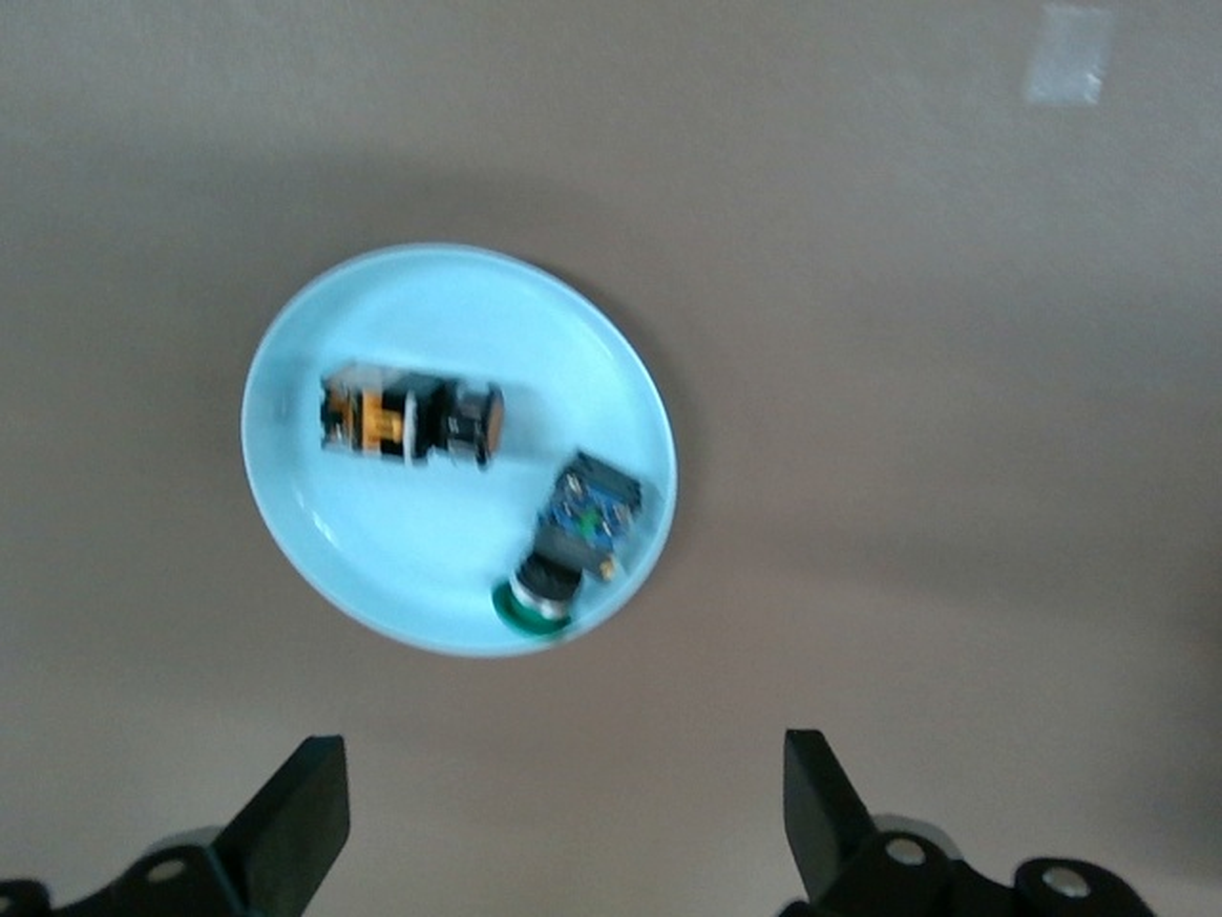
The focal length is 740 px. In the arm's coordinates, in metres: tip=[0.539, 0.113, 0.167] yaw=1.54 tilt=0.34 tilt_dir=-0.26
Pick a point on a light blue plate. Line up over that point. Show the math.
Light blue plate: at (409, 545)
Spot straight below the gripper: (623, 450)
Gap right in the picture ≈ -0.103 m
Gap up in the picture ≈ -0.049 m
Picture right, in the arm's axes = (cos(yaw), sin(yaw)) = (cos(1.54), sin(1.54)) = (0.031, 1.000)
Picture up, in the arm's axes = (-sin(yaw), cos(yaw)) = (-1.000, 0.031)
Move = gap right × picture right + gap up × picture up = -0.103 × (0.031, 1.000) + (-0.049) × (-1.000, 0.031) = (0.046, -0.105) m
Goal = tip + move = (0.539, 0.113) + (0.046, -0.105) = (0.585, 0.008) m
Length of the move = √(0.046² + (-0.105)²) = 0.115 m
Lined up already (within 0.02 m)? 0.115 ≥ 0.02, so no
